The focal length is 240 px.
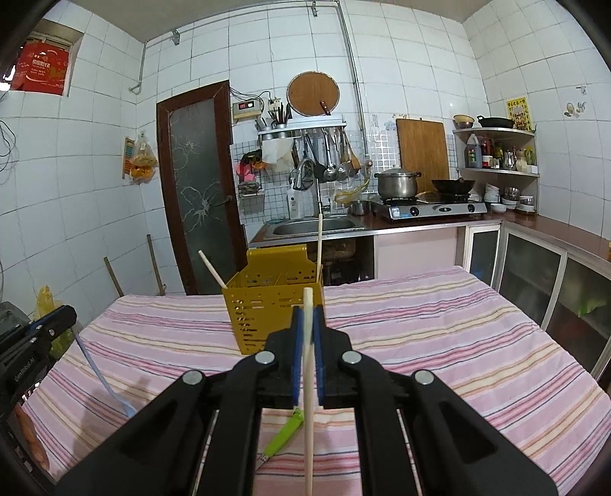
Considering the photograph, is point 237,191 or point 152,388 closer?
point 152,388

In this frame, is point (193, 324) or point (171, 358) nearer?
point (171, 358)

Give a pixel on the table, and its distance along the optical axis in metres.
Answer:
[438, 343], 0.318 metres

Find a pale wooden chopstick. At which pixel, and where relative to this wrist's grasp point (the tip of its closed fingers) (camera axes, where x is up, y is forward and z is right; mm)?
(308,388), offset (-31, -28, 0)

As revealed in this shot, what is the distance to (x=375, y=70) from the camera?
1324 mm

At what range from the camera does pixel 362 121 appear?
4.715ft

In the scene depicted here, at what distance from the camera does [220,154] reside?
151.2cm

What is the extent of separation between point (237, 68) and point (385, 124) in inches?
46.34

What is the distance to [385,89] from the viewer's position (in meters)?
1.371

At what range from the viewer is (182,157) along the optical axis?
4.975ft

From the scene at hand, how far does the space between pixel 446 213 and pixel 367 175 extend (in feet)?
2.003

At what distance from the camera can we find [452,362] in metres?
0.270

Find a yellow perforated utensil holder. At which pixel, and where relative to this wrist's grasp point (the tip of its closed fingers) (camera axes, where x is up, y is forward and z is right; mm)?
[272, 307], offset (-47, 208, -51)

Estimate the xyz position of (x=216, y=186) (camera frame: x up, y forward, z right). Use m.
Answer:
(0.470, 1.594, -0.658)

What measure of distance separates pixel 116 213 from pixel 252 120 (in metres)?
1.190

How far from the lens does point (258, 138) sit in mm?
1471

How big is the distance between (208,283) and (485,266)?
2079 mm

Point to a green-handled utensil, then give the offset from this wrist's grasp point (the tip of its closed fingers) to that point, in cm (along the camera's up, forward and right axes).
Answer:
(284, 433), offset (-17.3, 8.0, -2.6)

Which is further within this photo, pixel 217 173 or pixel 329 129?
pixel 217 173

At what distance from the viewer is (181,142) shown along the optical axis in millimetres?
1482

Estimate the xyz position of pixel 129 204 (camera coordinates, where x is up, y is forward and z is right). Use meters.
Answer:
(0.361, 1.420, -1.370)
